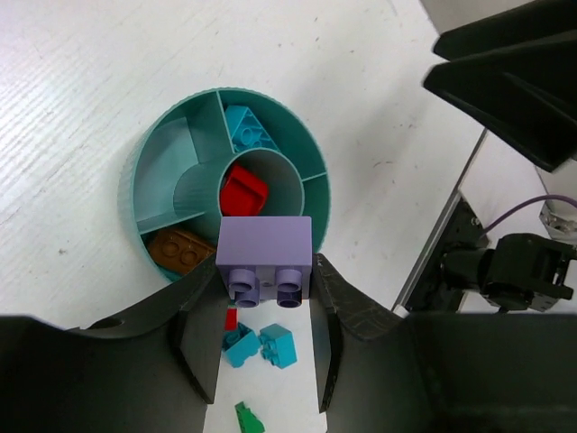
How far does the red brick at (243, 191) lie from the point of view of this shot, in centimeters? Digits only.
25.4
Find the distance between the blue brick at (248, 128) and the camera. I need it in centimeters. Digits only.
26.9
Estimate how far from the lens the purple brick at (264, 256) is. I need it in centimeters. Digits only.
11.8
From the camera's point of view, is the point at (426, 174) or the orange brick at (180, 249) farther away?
point at (426, 174)
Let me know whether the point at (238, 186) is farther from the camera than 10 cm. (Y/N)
Y
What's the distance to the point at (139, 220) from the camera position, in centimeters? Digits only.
27.2
